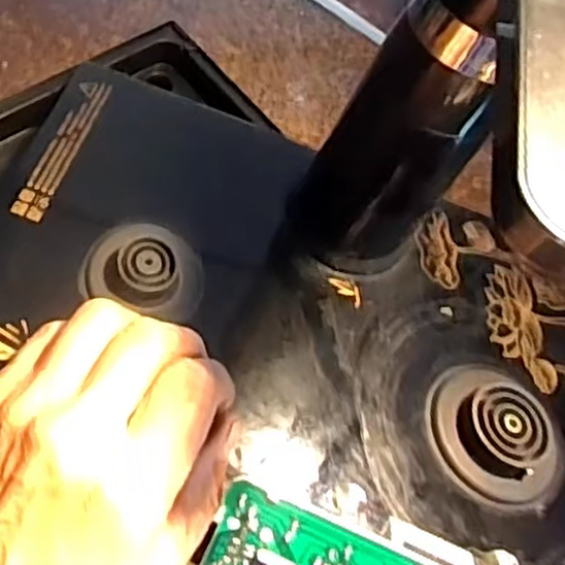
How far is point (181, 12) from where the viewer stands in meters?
0.484

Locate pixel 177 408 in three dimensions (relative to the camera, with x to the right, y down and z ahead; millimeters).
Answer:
(-38, 42, 262)

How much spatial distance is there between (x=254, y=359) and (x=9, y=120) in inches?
7.41

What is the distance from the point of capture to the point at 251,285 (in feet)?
1.187

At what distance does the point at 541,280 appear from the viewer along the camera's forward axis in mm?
412

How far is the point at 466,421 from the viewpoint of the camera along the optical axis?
352 millimetres

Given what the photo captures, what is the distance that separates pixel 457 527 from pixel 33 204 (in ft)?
0.761

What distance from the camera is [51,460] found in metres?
0.244

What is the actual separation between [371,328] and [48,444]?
0.174 meters

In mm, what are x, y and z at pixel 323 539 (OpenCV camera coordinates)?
(11, 88, 292)

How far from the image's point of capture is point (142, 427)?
0.839ft

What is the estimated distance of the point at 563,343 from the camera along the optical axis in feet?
1.296

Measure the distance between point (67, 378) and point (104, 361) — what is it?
15 mm

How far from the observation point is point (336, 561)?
29.4 centimetres

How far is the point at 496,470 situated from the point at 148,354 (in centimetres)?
16.5

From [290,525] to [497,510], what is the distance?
0.104 meters

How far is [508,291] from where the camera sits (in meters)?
0.403

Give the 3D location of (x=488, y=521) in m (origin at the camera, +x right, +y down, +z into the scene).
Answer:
(0.080, 0.093, 0.347)
